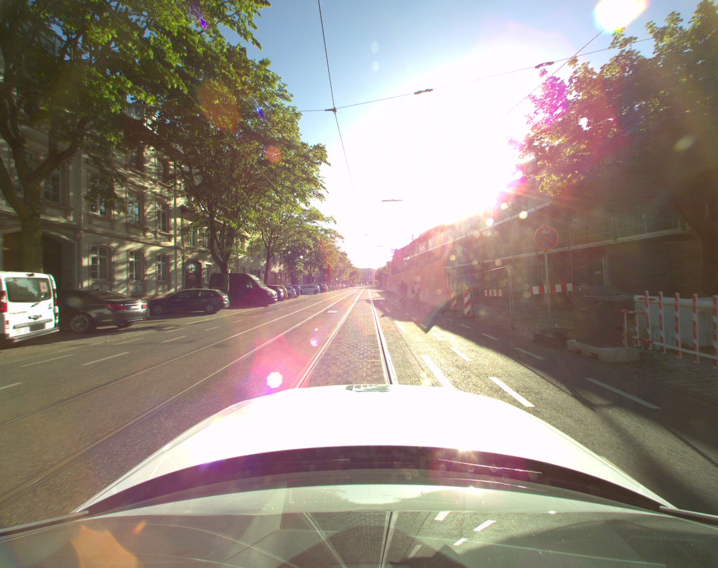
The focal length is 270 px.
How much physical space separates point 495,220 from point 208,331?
21532 millimetres

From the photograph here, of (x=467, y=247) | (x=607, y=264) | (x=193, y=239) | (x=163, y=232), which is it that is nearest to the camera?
(x=607, y=264)

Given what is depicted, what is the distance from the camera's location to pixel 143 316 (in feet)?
33.3

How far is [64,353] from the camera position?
652 centimetres

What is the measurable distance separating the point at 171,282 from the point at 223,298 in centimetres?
748

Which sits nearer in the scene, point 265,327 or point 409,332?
point 409,332

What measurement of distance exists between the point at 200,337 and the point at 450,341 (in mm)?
7103

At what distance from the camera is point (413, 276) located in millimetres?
26743

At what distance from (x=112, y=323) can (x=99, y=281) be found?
8342mm

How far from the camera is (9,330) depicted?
606 cm

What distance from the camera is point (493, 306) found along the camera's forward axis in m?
16.2

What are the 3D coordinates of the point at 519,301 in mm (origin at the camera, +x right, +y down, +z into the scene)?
(10359, 1216, 17877)

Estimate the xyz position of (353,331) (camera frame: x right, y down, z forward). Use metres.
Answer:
(-0.33, 1.55, 8.58)

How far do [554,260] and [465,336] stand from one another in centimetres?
1365

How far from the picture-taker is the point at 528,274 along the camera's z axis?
19.7 m

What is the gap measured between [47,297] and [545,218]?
23.9m

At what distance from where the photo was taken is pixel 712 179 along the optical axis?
6.22 metres

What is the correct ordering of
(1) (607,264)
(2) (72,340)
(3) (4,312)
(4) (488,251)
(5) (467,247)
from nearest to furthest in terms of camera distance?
(3) (4,312), (2) (72,340), (1) (607,264), (4) (488,251), (5) (467,247)

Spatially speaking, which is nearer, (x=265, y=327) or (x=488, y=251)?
(x=265, y=327)

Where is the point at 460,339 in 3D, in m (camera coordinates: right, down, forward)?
(2.66, 1.54, 7.42)

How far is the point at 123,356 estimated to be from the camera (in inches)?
236

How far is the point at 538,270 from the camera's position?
18.8 meters
